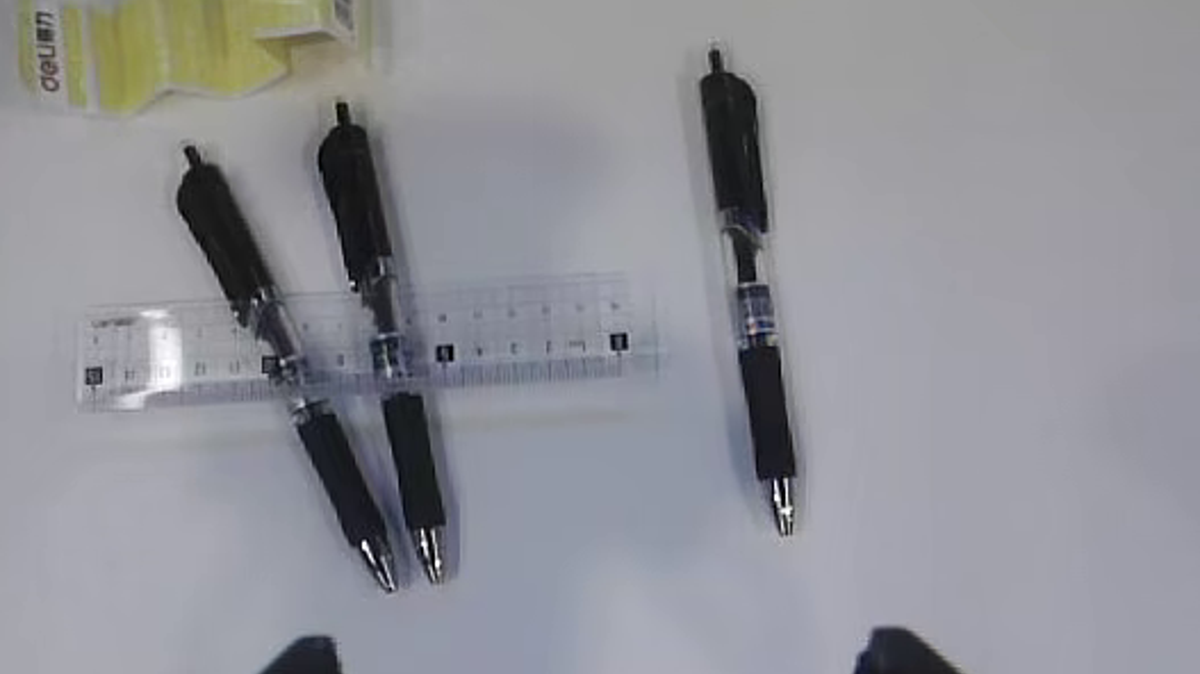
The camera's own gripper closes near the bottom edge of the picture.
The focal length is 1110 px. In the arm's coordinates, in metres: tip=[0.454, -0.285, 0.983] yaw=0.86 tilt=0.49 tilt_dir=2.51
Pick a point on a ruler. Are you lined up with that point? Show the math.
Ruler: at (372, 342)
Going straight down, the gripper lands at: (608, 566)
Gap right in the image: about -0.068 m
Gap up in the image: about 0.065 m
Image right, in the arm's axes = (cos(yaw), sin(yaw)) = (cos(0.86), sin(0.86)) = (0.652, 0.758)
Image up, in the arm's axes = (-sin(yaw), cos(yaw)) = (-0.758, 0.652)
Move = gap right * image right + gap up * image up = -0.068 * (0.652, 0.758) + 0.065 * (-0.758, 0.652) = (-0.094, -0.009) m
Target = tip + move = (0.454, -0.285) + (-0.094, -0.009) = (0.360, -0.294) m
Distance to move = sqrt((-0.094)^2 + (-0.009)^2) = 0.094 m
Lined up (within 0.02 m)? 0.094 >= 0.02, so no
